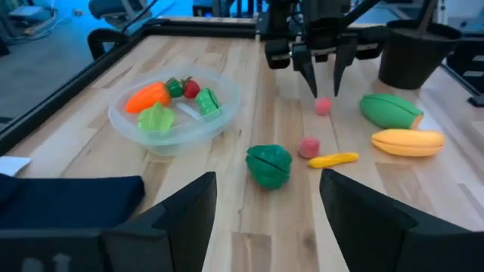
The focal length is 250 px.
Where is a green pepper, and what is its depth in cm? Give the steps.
Position in the image: (268, 159)
Edge pixels: (268, 145), (268, 189)
Size in the image = 189 - 145 = 44 px
Real size: about 4.9 cm
Distance from the camera = focal length * real size / size in the image = 250 * 4.9 / 44 = 27.8 cm
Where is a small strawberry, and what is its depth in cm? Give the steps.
Position in the image: (190, 86)
Edge pixels: (188, 77), (193, 98)
Size in the image = sqrt((193 - 188)^2 + (98 - 77)^2) = 22 px
Real size: about 3.5 cm
Distance from the camera = focal length * real size / size in the image = 250 * 3.5 / 22 = 39.8 cm
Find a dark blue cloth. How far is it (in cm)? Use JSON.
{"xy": [44, 203], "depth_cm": 25.0}
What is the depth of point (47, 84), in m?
2.10
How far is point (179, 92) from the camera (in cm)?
40.1
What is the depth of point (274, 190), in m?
0.28
